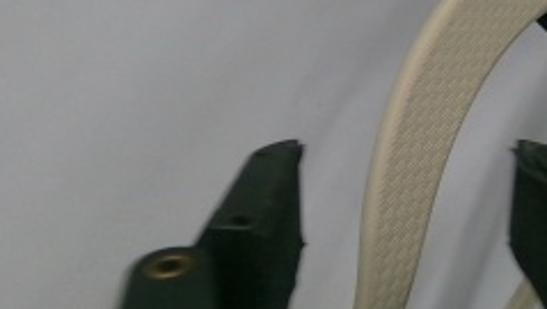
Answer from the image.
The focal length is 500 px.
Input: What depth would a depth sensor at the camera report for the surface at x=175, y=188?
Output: ~20.0 centimeters
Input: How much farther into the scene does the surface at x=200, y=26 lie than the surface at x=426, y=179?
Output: ~14.8 centimeters
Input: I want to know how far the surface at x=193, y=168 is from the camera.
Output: ~20.4 centimeters
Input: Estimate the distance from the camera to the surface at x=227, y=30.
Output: ~24.2 centimeters
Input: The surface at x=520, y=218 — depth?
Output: ~8.6 centimeters
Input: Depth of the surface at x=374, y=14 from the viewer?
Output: ~23.3 centimeters
